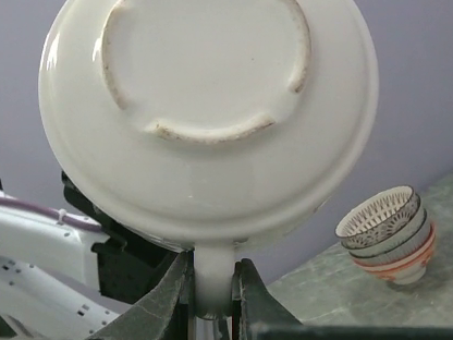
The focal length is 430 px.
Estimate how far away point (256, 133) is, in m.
0.113
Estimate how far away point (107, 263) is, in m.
0.414
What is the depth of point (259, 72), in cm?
11.5
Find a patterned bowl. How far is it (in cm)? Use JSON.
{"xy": [371, 213], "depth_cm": 61.2}
